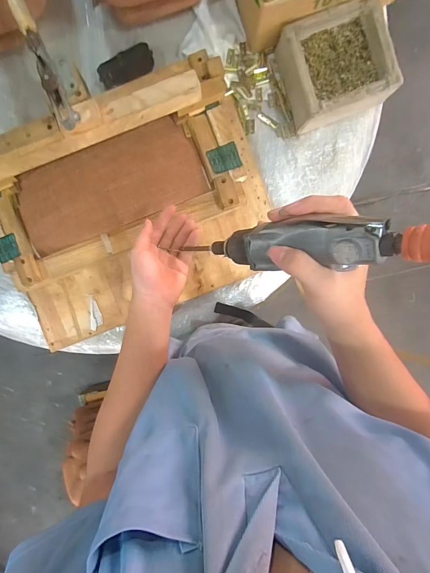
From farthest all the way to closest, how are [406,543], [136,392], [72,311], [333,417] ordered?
[72,311] > [136,392] > [333,417] > [406,543]

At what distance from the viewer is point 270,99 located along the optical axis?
0.66 m

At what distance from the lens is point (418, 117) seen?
1.67 meters

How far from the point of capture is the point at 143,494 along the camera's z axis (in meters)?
0.20

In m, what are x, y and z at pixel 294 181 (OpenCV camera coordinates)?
(0.156, -0.214, 0.671)

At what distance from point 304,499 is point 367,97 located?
66.1cm

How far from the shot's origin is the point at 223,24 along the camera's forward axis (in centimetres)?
63.9

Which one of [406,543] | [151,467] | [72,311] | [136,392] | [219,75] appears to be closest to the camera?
[406,543]

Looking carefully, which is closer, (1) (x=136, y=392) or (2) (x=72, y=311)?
(1) (x=136, y=392)

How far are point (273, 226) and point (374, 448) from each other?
0.21m

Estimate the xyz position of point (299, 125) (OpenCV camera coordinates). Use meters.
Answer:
(0.159, -0.315, 0.648)

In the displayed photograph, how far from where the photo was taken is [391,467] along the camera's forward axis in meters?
0.22

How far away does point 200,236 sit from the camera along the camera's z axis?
64.4cm

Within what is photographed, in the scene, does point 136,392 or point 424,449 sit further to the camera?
point 136,392

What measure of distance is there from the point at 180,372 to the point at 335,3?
2.217ft

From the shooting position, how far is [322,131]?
26.51 inches

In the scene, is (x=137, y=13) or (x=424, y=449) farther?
(x=137, y=13)

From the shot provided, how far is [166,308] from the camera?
44.3 cm

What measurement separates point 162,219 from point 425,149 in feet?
5.42

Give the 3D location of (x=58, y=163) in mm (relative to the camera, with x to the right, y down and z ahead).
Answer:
(-291, -225, 552)

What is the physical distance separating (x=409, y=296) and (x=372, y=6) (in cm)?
123.2

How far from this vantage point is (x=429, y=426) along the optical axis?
34.8 cm

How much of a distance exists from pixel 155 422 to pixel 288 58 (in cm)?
66.0
